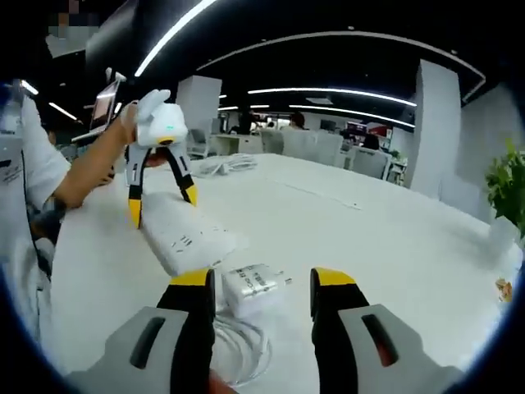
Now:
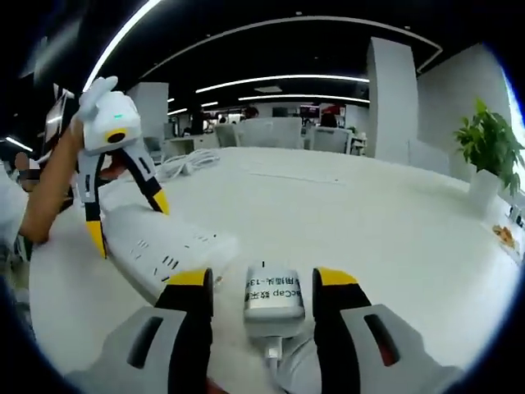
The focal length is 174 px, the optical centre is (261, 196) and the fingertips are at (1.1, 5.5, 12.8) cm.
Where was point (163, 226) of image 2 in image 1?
[189, 214]
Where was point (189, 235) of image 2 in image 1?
[206, 225]
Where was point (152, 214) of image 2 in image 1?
[182, 203]
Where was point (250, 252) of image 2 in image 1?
[255, 250]
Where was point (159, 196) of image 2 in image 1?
[191, 190]
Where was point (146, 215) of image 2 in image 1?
[177, 203]
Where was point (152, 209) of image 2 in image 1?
[183, 199]
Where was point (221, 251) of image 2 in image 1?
[227, 241]
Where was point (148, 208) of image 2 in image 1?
[179, 198]
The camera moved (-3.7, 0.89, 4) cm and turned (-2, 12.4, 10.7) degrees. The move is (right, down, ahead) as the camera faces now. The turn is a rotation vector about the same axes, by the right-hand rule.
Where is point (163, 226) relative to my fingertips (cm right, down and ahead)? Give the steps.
Same point in image 1: (189, 214)
Lens distortion: too large to triangulate
Depth: about 16.4 cm
Right of the camera: about -10.6 cm
Down from the camera: about 3.2 cm
Offset = (right, down, depth) - fingertips = (-10.6, 3.2, 16.4) - (1.1, 5.5, 12.8) = (-11.7, -2.3, 3.6) cm
Would closing now pinch that exact spot? no
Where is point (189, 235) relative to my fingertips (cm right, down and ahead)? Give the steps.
Same point in image 1: (206, 225)
Lens distortion: too large to triangulate
Depth: about 15.1 cm
Right of the camera: about -6.9 cm
Down from the camera: about 3.7 cm
Offset = (right, down, depth) - fingertips = (-6.9, 3.7, 15.1) - (1.1, 5.5, 12.8) = (-8.0, -1.8, 2.3) cm
Would closing now pinch that exact spot? no
